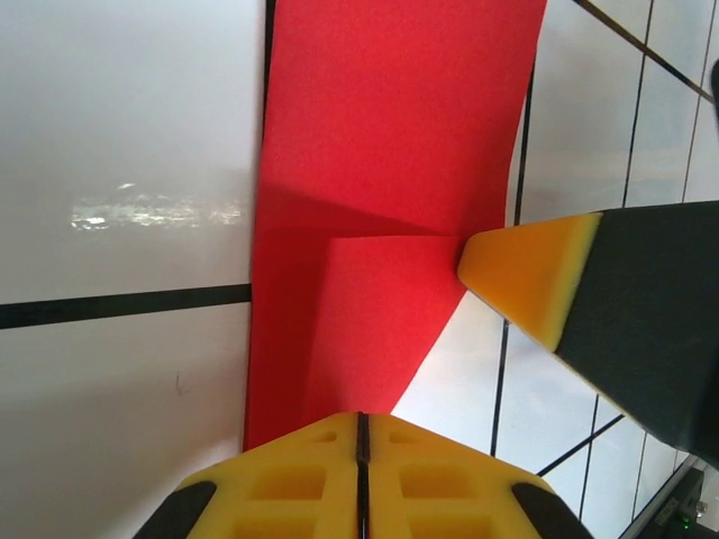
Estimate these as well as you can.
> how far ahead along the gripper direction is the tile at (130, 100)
about 1.2 cm
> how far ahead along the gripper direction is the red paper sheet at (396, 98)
about 5.3 cm
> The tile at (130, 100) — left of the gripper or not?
yes
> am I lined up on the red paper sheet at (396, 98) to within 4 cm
no
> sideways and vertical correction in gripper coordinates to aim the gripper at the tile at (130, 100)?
left: 4.0 cm, up: 6.5 cm
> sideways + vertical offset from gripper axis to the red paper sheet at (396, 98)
right: 0.8 cm, up: 6.2 cm
